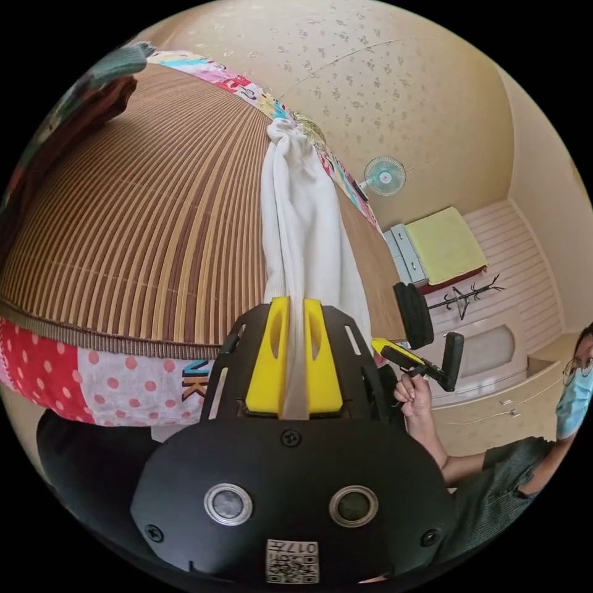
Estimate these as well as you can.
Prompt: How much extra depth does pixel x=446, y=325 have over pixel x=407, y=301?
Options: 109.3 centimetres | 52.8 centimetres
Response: 109.3 centimetres

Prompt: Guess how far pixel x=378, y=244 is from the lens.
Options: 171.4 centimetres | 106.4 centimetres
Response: 106.4 centimetres

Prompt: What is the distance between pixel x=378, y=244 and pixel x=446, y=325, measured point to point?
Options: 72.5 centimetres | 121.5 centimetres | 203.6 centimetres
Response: 203.6 centimetres

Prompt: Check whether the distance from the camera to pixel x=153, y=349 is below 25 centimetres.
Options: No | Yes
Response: Yes

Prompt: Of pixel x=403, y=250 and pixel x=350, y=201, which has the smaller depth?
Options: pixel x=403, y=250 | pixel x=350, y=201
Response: pixel x=350, y=201

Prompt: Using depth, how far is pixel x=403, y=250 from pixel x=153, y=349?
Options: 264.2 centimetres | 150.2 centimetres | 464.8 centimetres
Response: 264.2 centimetres

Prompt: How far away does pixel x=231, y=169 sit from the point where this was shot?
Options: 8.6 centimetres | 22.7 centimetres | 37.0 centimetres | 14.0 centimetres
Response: 22.7 centimetres

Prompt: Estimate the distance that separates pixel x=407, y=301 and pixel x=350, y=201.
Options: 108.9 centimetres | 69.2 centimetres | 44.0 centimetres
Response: 69.2 centimetres

